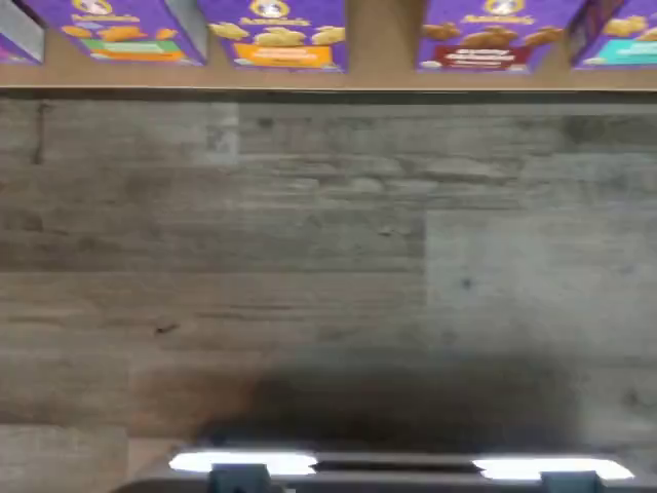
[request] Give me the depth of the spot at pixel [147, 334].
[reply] About 81.1 centimetres from the camera.
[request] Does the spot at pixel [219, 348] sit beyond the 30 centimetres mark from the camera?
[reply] yes
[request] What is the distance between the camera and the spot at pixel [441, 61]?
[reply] That's 71.0 centimetres.
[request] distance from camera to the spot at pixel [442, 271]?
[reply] About 80.1 centimetres.
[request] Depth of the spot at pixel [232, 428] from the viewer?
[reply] Maybe 79.8 centimetres.
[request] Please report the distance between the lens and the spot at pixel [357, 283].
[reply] About 80.4 centimetres from the camera.
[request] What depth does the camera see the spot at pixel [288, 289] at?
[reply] It's roughly 80.7 centimetres from the lens.
